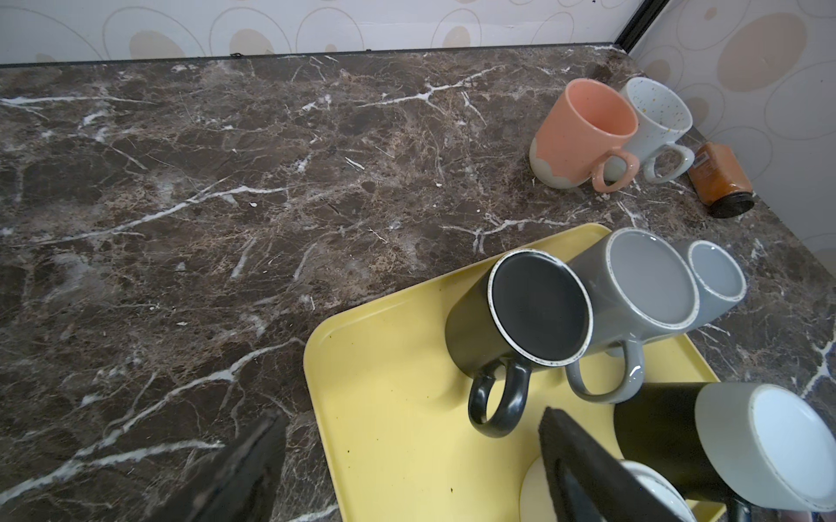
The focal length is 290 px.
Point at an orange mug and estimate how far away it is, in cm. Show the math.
Position in the image: (581, 133)
Edges: (547, 116), (636, 172)
Apparent size = √((636 − 547)² + (172 − 116)²) = 105 px
Actual size ≈ 11.4 cm
Distance from the camera = focal length × actual size / apparent size = 290 × 11.4 / 105 = 31.5 cm
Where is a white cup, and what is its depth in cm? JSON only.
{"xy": [535, 497], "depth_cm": 22.2}
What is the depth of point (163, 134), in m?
0.315
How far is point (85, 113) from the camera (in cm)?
30.8
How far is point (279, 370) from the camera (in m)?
0.243
